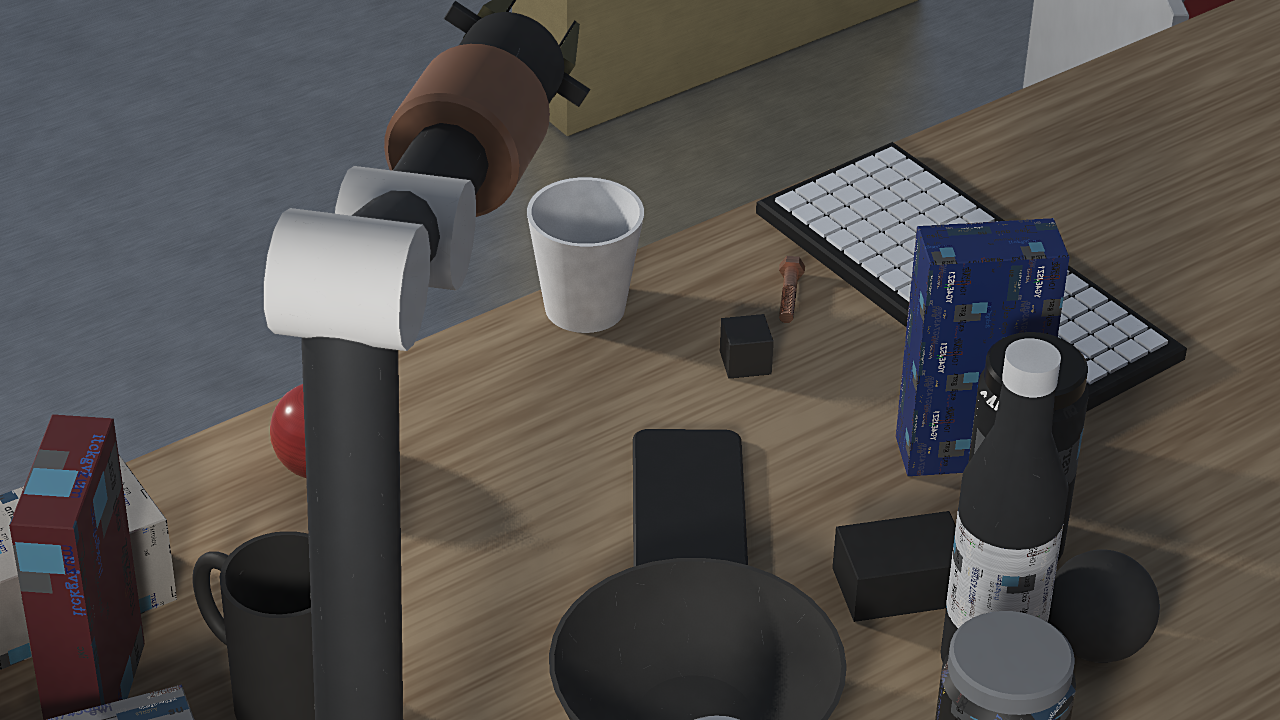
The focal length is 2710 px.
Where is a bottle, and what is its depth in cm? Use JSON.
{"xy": [1011, 500], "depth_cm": 150.4}
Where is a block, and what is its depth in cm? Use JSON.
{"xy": [746, 346], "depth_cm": 179.9}
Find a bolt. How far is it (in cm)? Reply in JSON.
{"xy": [791, 278], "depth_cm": 188.1}
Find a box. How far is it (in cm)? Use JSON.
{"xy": [964, 321], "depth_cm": 166.4}
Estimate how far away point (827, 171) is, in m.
1.98
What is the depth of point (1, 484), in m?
2.88
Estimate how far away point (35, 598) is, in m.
1.47
